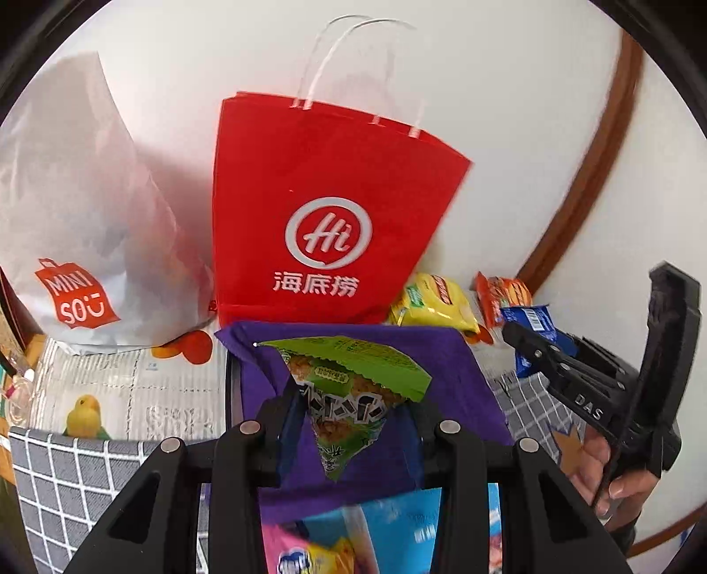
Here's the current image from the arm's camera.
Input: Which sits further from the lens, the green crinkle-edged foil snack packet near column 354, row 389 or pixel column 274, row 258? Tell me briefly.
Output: Pixel column 274, row 258, it's more distant.
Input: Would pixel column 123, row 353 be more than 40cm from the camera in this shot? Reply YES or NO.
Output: NO
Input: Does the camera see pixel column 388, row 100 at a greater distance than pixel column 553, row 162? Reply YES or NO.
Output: NO
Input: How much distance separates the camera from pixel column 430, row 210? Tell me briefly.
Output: It's 25.5cm away.
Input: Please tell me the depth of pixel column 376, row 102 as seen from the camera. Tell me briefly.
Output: Estimated at 27.6cm.
